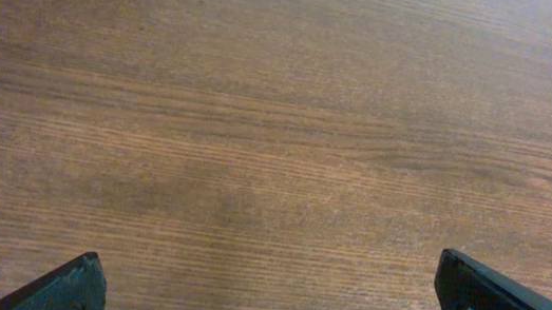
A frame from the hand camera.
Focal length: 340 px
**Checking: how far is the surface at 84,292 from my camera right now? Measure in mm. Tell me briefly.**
The camera depth at the surface at 84,292 is 86 millimeters.

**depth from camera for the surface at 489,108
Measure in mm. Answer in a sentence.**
From where the picture was taken, the surface at 489,108 is about 262 millimeters away.

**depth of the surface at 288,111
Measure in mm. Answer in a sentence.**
Relative to the camera, the surface at 288,111 sits at a depth of 214 millimeters.

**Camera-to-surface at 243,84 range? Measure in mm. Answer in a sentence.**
The distance from the camera to the surface at 243,84 is 217 millimeters.

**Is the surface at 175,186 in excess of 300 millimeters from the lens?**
no

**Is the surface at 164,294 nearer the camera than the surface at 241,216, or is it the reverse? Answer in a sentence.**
Comparing the surface at 164,294 and the surface at 241,216, the smaller distance from the camera belongs to the surface at 164,294.

